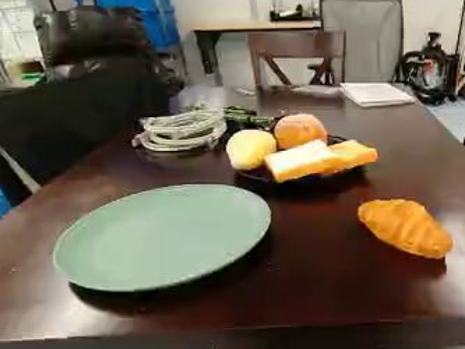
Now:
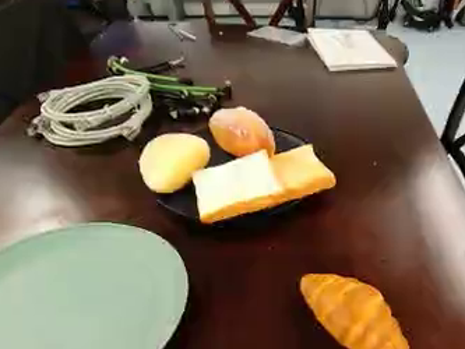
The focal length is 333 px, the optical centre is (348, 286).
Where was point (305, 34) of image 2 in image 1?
[338, 87]
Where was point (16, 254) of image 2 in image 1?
[135, 203]
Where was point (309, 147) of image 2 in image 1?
[354, 140]
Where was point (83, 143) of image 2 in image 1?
[176, 148]
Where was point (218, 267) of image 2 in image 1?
[289, 211]
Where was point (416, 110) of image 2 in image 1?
[435, 125]
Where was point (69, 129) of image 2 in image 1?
[165, 138]
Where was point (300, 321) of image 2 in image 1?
[359, 238]
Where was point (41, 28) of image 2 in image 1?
[140, 80]
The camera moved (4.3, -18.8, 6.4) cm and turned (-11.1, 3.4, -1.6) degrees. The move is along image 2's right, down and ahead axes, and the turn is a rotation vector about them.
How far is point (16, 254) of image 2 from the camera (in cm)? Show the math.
Match in image 1: (135, 203)
Lens distortion: too large to triangulate
Depth ≈ 38.0 cm
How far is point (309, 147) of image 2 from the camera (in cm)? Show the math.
Match in image 1: (354, 140)
Lens distortion: small
Without the rotation = (354, 140) rotated by (11.1, -3.4, 1.6) degrees = (339, 55)
Shift in y = 55 - 147 = -92 px
Pixels from centre = 55 - 286 = -231 px
Depth = (focal length × move down - pixels from centre × move ahead) / shift = (333 × (-18.8) - (-231) × 6.4) / (-92) = (-6260.4 - (-1478.4)) / (-92) = -4782 / (-92) = 52.0 cm
